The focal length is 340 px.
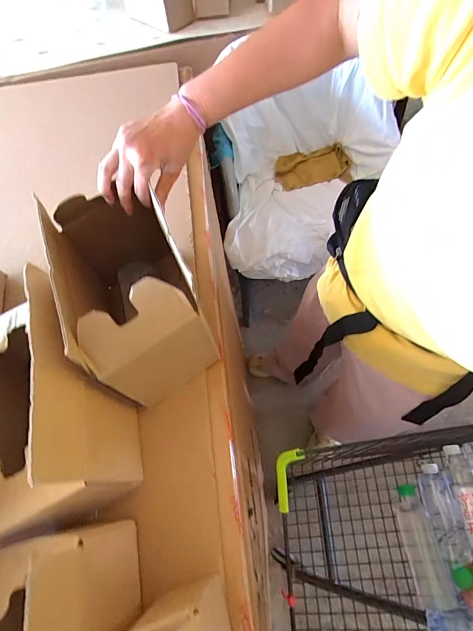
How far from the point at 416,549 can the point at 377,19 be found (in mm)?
849

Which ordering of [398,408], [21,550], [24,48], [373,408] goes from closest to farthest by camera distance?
[21,550] < [398,408] < [373,408] < [24,48]

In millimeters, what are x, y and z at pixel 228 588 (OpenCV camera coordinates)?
(-9, 319, 396)

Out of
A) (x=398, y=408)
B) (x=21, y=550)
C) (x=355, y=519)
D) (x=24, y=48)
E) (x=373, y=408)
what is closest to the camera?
(x=21, y=550)

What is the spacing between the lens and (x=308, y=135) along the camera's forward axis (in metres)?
1.09

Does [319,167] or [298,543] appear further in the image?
[319,167]

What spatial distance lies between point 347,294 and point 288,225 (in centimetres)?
58.1

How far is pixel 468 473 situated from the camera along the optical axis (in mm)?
723

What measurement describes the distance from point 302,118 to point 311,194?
0.735 ft

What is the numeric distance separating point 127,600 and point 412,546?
0.60 m

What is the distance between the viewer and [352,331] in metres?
0.48

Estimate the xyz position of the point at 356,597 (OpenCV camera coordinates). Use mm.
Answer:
(233, 549, 660)

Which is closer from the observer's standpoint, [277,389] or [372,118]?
[372,118]

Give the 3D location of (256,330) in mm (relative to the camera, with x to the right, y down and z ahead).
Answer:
(82, 59, 1387)

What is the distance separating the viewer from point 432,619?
0.63 metres

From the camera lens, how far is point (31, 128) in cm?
100.8

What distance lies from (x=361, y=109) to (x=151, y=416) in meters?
1.07

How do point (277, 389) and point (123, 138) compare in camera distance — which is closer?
point (123, 138)

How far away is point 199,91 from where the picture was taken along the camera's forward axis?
0.38 metres

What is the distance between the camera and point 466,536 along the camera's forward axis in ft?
2.23

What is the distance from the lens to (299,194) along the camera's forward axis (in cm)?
107.6

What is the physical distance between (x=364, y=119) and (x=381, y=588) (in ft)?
3.93

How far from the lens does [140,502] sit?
44.2cm
